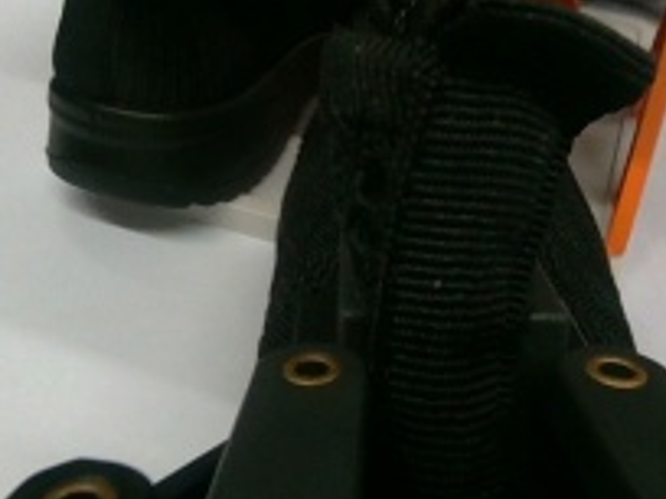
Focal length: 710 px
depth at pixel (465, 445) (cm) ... 9
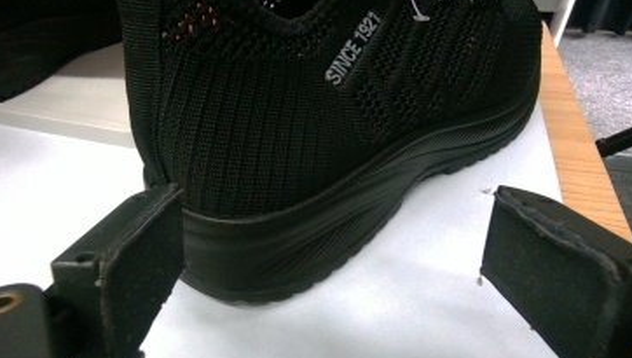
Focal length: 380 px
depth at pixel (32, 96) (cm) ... 27
